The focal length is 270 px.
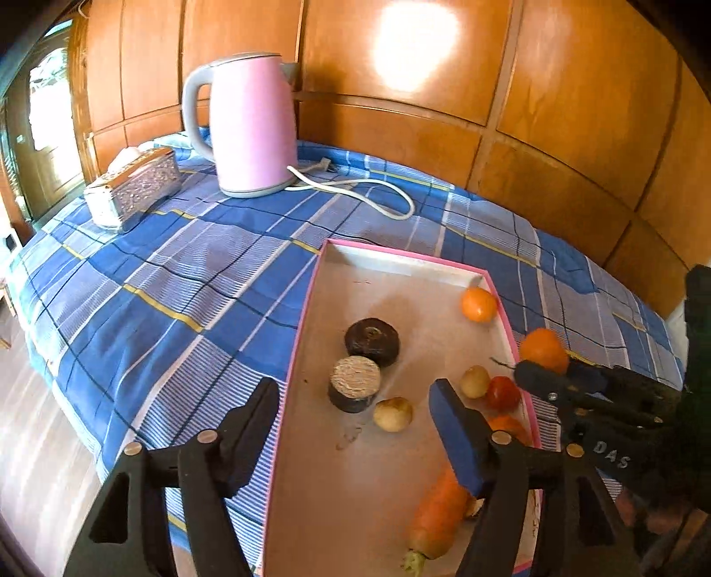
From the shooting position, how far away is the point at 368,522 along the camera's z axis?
0.445 ft

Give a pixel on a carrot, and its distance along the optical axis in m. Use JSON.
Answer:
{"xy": [438, 519], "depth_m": 0.118}

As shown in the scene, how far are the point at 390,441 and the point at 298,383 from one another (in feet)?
0.260

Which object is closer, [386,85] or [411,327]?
[411,327]

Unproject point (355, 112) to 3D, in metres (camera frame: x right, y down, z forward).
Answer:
(0.004, -0.379, 0.428)

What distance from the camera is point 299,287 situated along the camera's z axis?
0.886 ft

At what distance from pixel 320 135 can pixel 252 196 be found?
221 millimetres

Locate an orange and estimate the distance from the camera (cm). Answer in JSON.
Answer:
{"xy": [478, 304], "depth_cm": 25.1}

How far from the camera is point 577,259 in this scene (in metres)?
0.392

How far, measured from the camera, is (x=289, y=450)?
161 millimetres

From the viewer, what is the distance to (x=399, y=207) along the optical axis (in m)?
0.405

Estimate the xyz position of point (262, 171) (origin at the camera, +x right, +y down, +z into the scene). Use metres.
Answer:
(-0.140, -0.214, 0.370)

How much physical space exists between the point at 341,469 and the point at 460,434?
11.0cm

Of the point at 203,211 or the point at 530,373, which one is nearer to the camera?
the point at 530,373

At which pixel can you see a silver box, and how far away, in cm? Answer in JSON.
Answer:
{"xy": [133, 189], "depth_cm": 30.8}

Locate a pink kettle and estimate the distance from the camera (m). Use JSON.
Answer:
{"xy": [251, 124], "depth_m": 0.312}

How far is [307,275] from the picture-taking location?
283 mm

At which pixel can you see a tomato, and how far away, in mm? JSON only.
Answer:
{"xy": [502, 393], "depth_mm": 191}

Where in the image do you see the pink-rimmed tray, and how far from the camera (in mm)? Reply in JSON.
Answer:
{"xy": [307, 311], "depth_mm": 213}

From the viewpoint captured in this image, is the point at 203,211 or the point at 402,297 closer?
the point at 402,297

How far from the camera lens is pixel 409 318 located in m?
0.257

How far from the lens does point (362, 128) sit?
447 millimetres

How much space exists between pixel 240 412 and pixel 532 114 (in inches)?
22.39
